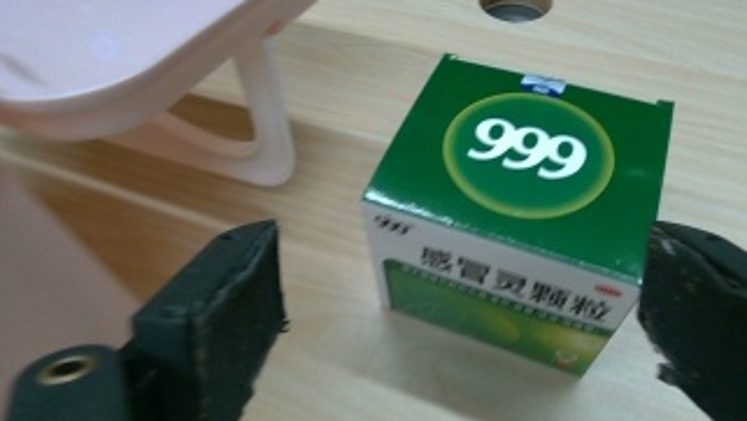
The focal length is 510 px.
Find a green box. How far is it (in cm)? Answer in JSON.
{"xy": [515, 219], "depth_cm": 14.8}
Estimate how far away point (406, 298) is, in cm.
19.8
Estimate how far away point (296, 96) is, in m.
0.30
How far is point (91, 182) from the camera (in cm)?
26.5
